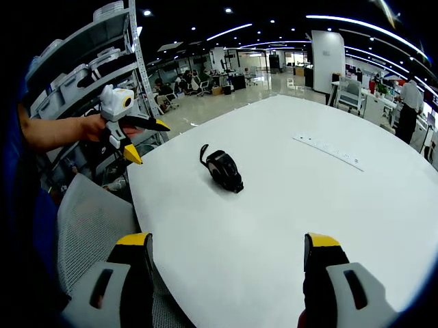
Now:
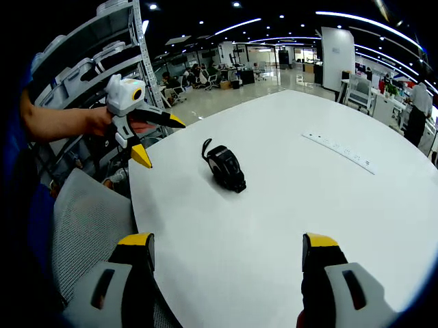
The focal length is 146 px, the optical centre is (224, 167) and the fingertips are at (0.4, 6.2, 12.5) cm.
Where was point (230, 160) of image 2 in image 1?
[229, 163]
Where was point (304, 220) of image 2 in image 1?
[302, 220]
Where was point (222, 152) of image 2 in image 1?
[221, 156]
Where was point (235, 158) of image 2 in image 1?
[232, 161]
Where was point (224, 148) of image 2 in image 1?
[222, 152]
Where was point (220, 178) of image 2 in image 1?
[220, 180]
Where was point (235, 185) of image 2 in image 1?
[234, 186]
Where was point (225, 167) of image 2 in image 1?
[224, 170]
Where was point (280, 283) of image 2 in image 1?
[280, 283]
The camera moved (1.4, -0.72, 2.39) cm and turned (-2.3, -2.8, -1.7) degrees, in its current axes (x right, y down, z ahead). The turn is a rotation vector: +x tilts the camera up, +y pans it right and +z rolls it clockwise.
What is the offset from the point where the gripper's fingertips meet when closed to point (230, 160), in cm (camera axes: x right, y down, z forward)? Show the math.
In image 1: (229, 163)
Lens distortion: small
Without the rotation = (229, 163) rotated by (2.3, 2.8, 1.7) degrees = (236, 157)
Shift in x = 236 - 230 = 6 px, too small to triangulate
Depth by eye: about 30.2 cm
Right of the camera = (x - centre x) * depth / focal length = (230 - 224) * 30.2 / 146 = 1.2 cm
Down from the camera = (y - centre y) * depth / focal length = (160 - 167) * 30.2 / 146 = -1.4 cm
From the fingertips = (right, down, depth) - fingertips = (1.2, -1.4, 30.2) - (0.4, 6.2, 12.5) = (0.8, -7.6, 17.7) cm
Between the fingers? no
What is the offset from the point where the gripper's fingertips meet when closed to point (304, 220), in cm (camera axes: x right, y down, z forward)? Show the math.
In image 1: (302, 220)
Lens distortion: too large to triangulate
Depth by eye: about 23.8 cm
Right of the camera: about 15.5 cm
Down from the camera: about 10.2 cm
From the fingertips = (right, down, depth) - fingertips = (15.5, 10.2, 23.8) - (0.4, 6.2, 12.5) = (15.1, 4.0, 11.3) cm
Between the fingers? no
